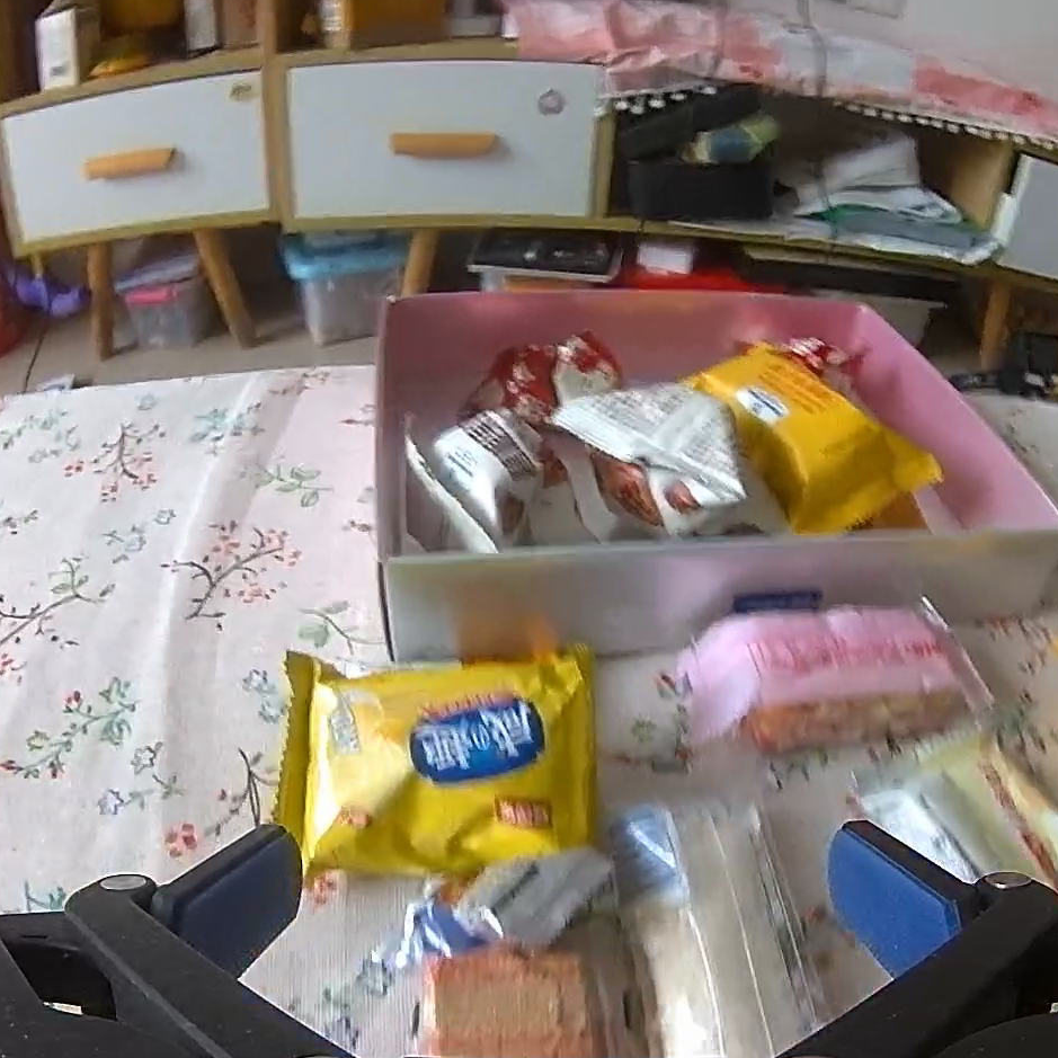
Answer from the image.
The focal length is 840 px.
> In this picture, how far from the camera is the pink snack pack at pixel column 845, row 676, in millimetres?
about 239 millimetres
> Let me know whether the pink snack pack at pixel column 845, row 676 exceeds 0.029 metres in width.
yes
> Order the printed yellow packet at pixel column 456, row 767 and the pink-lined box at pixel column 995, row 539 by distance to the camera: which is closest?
the printed yellow packet
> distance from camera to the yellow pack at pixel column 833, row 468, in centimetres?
about 29.2 centimetres
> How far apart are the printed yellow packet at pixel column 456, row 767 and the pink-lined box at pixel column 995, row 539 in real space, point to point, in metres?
about 0.198 metres
